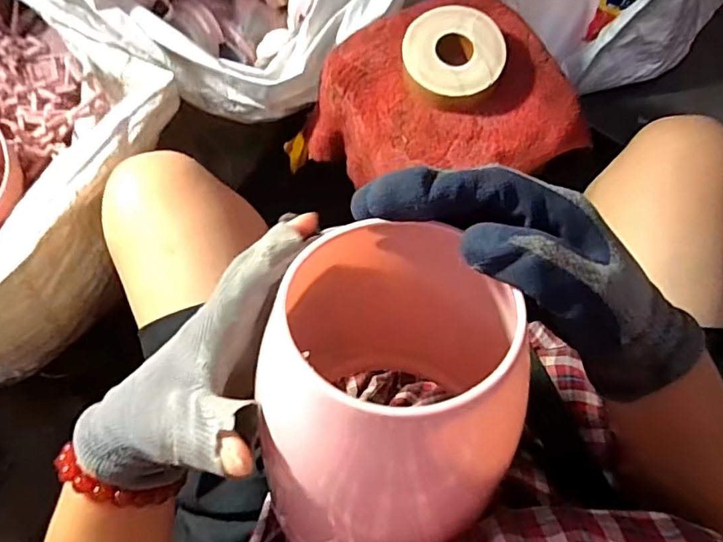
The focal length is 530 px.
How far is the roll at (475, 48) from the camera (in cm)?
52.3
